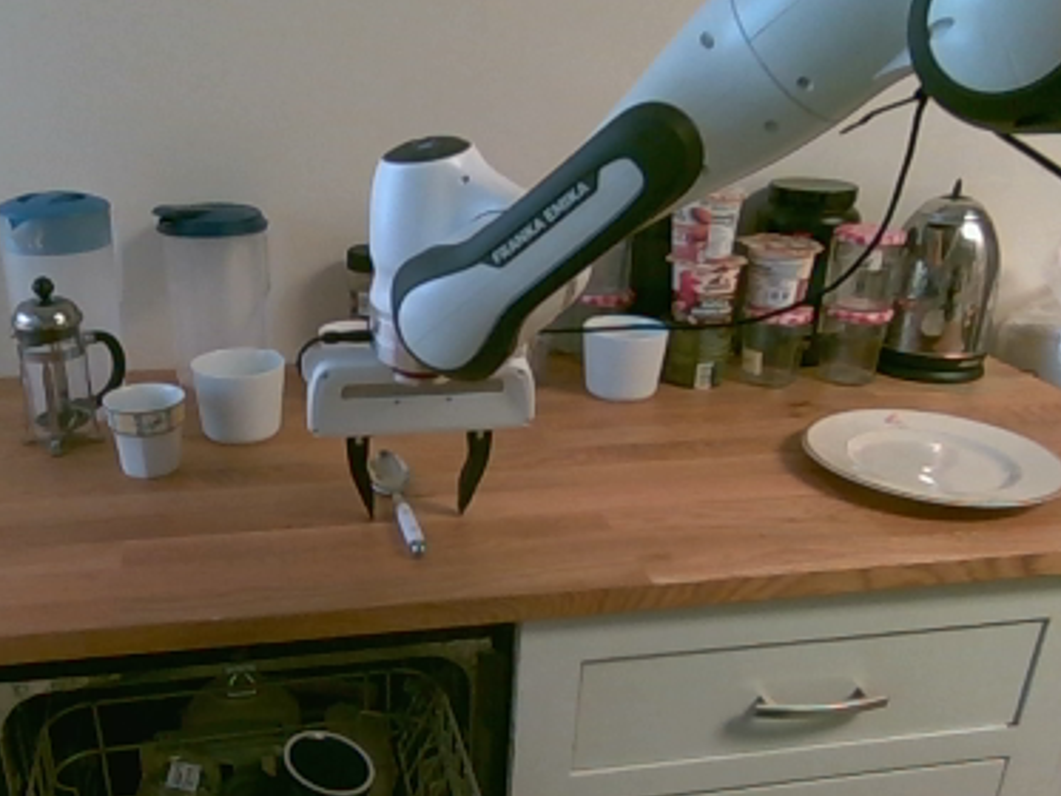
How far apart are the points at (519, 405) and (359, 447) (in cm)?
14.6
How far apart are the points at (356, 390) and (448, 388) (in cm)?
7.9
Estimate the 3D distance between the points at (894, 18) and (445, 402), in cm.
47.3
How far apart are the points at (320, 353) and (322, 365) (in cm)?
1.3
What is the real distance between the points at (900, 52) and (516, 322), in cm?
27.2
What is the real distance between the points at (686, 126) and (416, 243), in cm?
25.3
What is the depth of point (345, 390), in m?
0.978
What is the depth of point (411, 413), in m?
0.993
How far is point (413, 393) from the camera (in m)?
0.984
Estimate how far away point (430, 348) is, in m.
0.797
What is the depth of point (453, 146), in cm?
86.2
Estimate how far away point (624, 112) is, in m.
0.689
